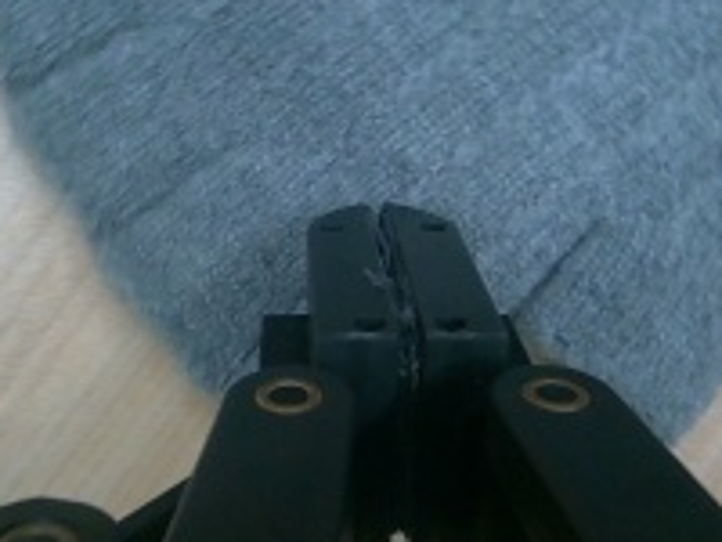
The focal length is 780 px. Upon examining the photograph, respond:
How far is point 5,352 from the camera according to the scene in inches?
4.12

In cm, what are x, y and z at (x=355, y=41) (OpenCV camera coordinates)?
(-0.1, -3.3, 11.3)

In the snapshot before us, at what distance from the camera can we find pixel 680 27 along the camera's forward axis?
12.1 centimetres

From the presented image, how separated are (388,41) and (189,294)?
46mm

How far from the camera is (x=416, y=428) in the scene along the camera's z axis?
8.2 cm

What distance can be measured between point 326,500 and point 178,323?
0.05 m

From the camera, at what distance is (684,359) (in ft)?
0.39

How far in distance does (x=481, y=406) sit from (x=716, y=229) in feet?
0.20

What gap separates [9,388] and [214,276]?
32 mm

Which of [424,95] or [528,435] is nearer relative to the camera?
[528,435]

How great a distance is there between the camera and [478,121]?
114mm

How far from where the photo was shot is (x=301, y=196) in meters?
0.10

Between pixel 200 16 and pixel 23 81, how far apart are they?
0.03 meters

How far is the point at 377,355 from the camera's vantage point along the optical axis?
0.262 ft

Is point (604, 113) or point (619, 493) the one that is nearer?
point (619, 493)

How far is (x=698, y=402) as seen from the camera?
0.12 metres

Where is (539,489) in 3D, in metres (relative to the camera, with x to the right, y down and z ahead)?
(0.015, 0.018, 0.065)

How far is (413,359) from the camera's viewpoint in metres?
0.08

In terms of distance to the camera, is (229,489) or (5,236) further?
(5,236)

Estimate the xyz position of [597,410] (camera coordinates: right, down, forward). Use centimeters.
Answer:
(2.2, 1.3, 7.4)
